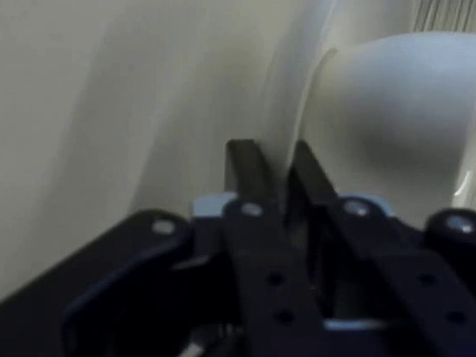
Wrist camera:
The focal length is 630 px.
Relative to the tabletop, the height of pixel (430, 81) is 0.083m.
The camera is 0.119m above the tabletop.
